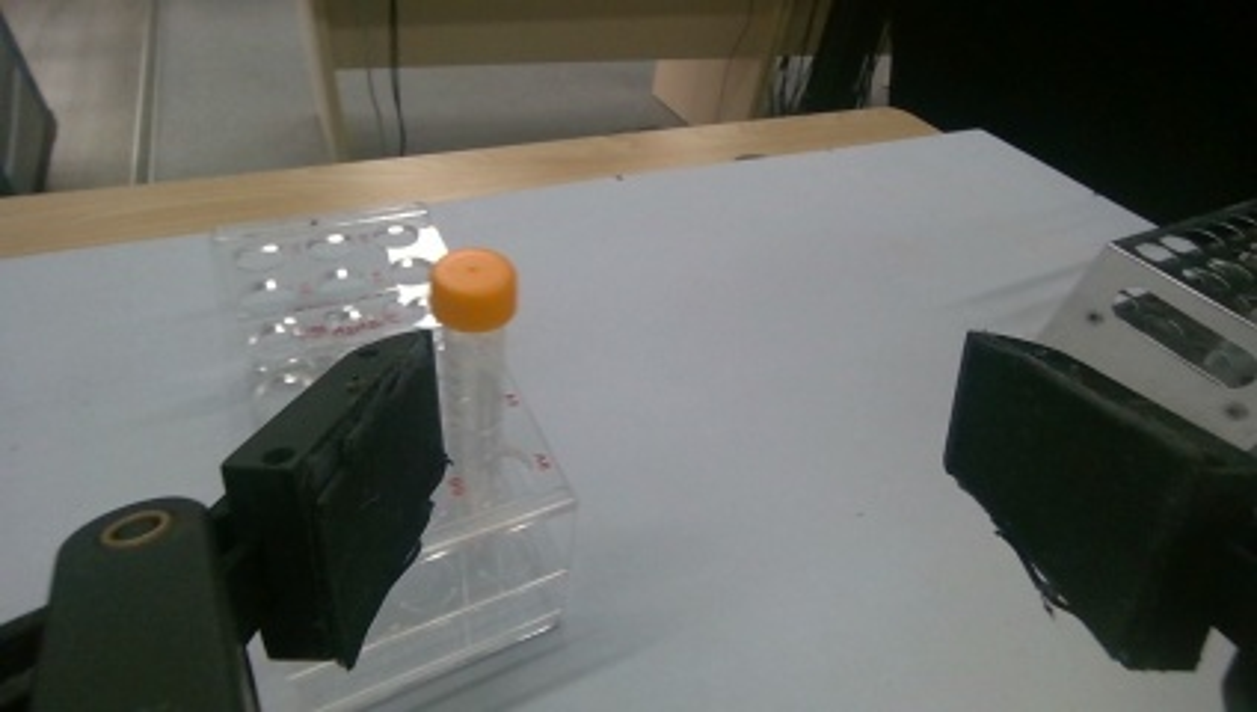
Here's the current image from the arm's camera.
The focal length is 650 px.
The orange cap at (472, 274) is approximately 1.9 centimeters in width.
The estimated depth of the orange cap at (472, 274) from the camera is 15.4 centimeters.
